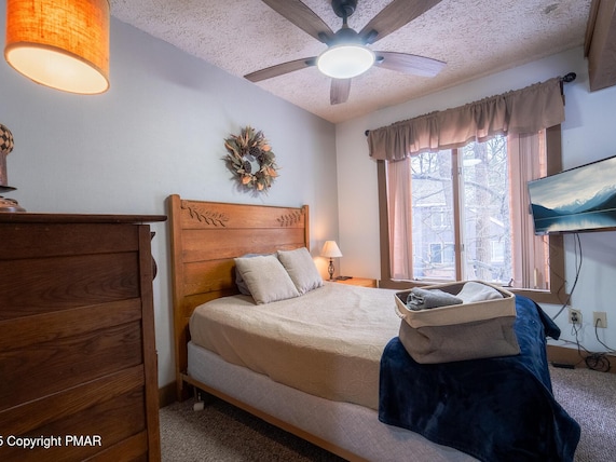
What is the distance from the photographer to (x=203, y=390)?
6.92ft

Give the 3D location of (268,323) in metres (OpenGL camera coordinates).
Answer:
(-0.24, -0.56, -1.78)

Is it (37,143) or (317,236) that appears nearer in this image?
(37,143)

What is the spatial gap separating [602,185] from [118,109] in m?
3.43

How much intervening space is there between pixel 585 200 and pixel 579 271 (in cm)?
69

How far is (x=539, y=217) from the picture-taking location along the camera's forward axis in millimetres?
2461

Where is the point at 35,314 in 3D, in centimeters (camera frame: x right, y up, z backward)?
(-67, -21, -72)

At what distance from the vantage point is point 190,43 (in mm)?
2317

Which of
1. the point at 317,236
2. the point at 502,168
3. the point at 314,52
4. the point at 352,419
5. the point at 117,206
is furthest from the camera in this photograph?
the point at 317,236

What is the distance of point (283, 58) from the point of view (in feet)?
8.28

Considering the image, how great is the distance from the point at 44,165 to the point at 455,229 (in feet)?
11.3

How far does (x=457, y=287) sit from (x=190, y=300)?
6.22 ft

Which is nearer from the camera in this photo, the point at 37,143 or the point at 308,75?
the point at 37,143

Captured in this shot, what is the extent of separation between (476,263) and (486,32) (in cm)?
207

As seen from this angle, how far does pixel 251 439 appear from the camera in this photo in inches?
68.9

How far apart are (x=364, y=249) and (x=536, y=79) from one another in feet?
7.87

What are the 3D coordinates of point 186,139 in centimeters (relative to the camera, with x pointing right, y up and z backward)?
(-99, 74, -239)

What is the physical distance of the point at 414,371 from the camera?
1148mm

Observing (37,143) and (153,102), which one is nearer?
(37,143)

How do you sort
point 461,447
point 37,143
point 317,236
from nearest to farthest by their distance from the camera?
point 461,447, point 37,143, point 317,236

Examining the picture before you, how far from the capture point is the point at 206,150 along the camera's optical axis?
2.53m

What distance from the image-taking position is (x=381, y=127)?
3545 millimetres

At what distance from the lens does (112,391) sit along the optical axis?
2.74 ft
